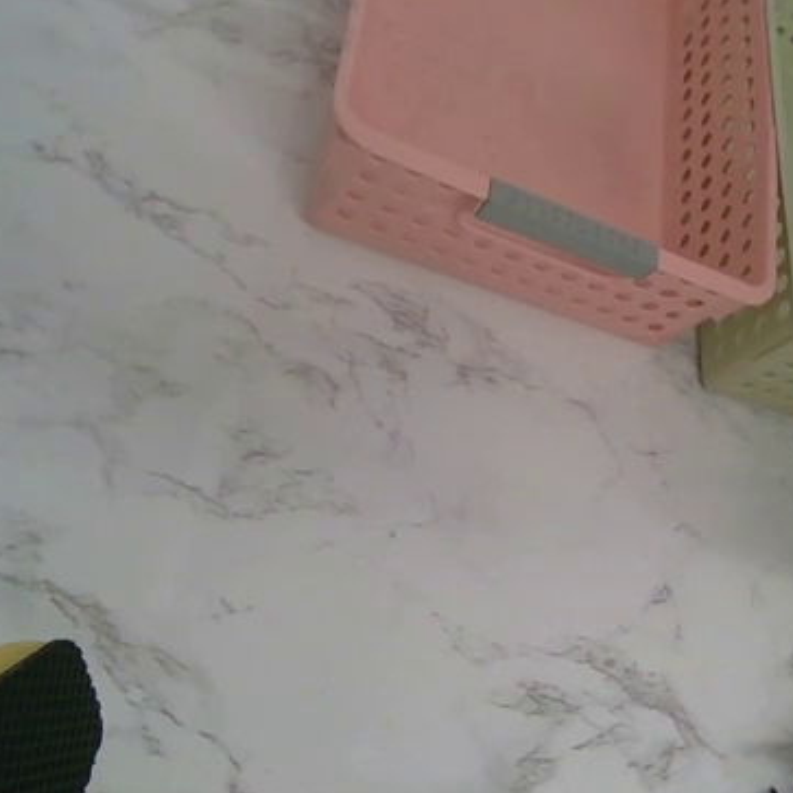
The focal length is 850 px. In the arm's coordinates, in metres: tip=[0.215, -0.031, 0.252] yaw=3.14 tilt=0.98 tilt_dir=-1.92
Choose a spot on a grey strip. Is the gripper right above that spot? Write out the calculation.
Grey strip: at (512, 208)
Where the gripper would land: (204, 745)
Offset right in the picture ≈ 0.076 m
Offset up in the picture ≈ 0.196 m
Picture right, in the arm's axes = (cos(yaw), sin(yaw)) = (cos(3.14), sin(3.14)) = (-1.000, 0.002)
Picture up, in the arm's axes = (-sin(yaw), cos(yaw)) = (-0.002, -1.000)
Move = offset right × picture right + offset up × picture up = 0.076 × (-1.000, 0.002) + 0.196 × (-0.002, -1.000) = (-0.076, -0.196) m
New position = tip + move = (0.215, -0.031) + (-0.076, -0.196) = (0.139, -0.227) m
Distance to move = √((-0.076)² + (-0.196)²) = 0.210 m
Lined up (within 0.02 m)? 0.210 ≥ 0.02, so no
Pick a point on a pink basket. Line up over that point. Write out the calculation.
Pink basket: at (555, 138)
Where the gripper would land: (204, 745)
Offset right in the picture ≈ 0.138 m
Offset up in the picture ≈ 0.315 m
Picture right, in the arm's axes = (cos(yaw), sin(yaw)) = (cos(3.14), sin(3.14)) = (-1.000, 0.002)
Picture up, in the arm's axes = (-sin(yaw), cos(yaw)) = (-0.002, -1.000)
Move = offset right × picture right + offset up × picture up = 0.138 × (-1.000, 0.002) + 0.315 × (-0.002, -1.000) = (-0.139, -0.315) m
New position = tip + move = (0.215, -0.031) + (-0.139, -0.315) = (0.076, -0.346) m
Distance to move = √((-0.139)² + (-0.315)²) = 0.344 m
Lined up before moving (within 0.02 m)? 0.344 ≥ 0.02, so no
